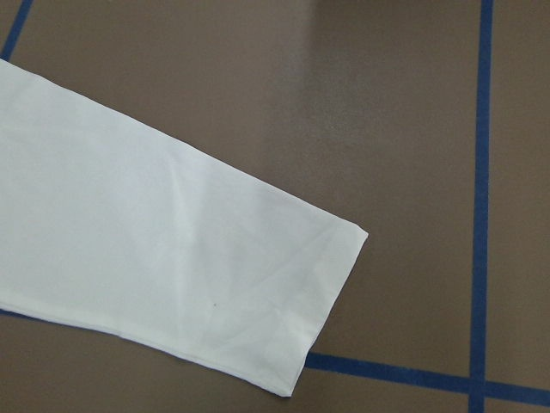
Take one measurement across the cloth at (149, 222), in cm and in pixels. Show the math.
Physical span ≈ 14.7 cm
Opposite edges: (101, 330), (185, 143)
Span in pixels = √((185 - 101)² + (330 - 143)²) = 205 px
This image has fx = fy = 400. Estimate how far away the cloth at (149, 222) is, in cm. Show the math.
Distance from the camera = focal length · physical span / span in pixels = 400 · 14.7 / 205 = 28.7 cm
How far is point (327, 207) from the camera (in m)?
0.291
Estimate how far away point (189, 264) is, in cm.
28.2
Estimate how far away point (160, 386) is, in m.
0.261
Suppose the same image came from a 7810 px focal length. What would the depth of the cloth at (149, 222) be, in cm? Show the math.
Distance from the camera = focal length · physical span / span in pixels = 7810 · 14.7 / 205 = 560.0 cm
